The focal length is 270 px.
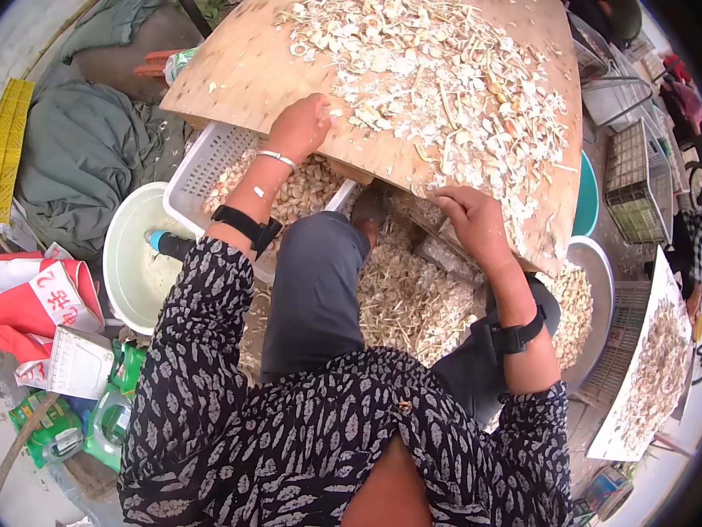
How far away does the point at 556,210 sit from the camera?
1.305ft

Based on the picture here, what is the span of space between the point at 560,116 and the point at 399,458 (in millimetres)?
678

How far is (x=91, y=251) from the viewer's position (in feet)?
2.109

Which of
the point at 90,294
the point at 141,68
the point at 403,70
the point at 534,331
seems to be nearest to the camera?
the point at 534,331

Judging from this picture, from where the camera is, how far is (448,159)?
0.392 meters

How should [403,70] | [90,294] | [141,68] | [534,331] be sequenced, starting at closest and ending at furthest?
[534,331] < [403,70] < [141,68] < [90,294]

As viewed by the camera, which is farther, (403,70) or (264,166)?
(403,70)

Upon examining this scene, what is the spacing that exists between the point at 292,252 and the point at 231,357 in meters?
0.164

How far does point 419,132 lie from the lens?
392mm

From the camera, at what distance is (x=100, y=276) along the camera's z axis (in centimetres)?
68.7

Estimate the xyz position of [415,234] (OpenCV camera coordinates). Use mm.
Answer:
(189, -86, 774)

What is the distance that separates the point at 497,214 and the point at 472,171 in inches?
5.35

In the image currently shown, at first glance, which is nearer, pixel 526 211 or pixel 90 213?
pixel 526 211

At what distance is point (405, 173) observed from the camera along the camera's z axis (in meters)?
0.394

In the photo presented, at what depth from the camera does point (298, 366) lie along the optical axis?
395 millimetres

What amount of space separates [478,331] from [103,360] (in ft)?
3.121

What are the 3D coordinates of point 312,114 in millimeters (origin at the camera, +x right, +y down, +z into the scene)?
(-47, -198, 317)

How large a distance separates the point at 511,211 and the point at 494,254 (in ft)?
0.509

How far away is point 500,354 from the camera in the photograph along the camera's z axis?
0.322 meters

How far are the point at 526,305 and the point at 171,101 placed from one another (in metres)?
0.717

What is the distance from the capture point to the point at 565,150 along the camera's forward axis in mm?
393

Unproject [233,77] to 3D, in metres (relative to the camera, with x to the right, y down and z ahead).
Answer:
(-0.220, -0.368, 0.399)

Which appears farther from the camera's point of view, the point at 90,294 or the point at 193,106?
the point at 90,294
